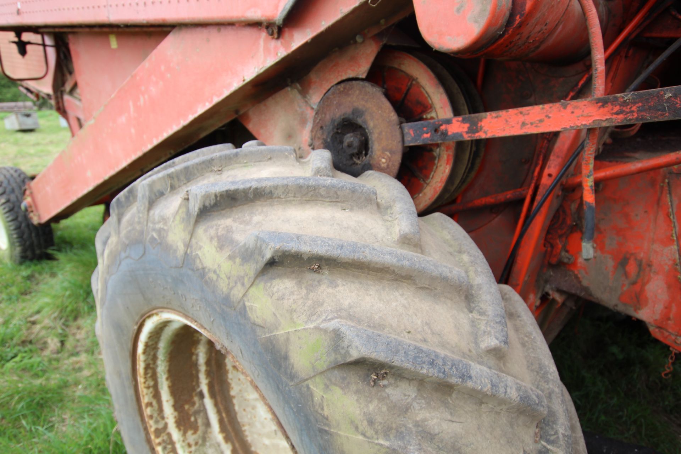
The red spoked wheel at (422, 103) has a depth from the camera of 1.68 m.
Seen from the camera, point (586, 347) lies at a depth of 2.37 m.
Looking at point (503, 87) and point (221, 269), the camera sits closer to point (221, 269).
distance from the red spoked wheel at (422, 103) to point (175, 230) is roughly 0.72 m
